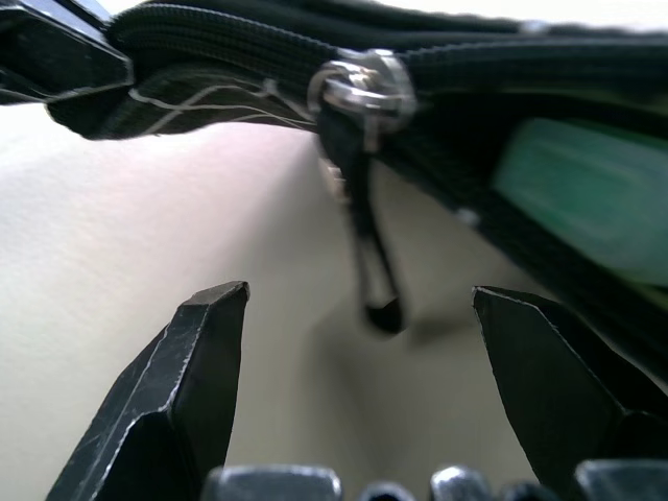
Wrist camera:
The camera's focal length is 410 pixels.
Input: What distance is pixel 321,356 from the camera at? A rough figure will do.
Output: 11 centimetres
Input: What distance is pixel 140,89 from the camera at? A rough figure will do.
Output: 9 centimetres
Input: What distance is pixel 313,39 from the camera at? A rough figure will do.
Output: 7 centimetres
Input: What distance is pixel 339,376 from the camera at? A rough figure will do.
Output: 11 centimetres
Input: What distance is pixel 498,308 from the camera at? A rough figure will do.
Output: 9 centimetres
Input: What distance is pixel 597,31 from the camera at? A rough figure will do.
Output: 6 centimetres
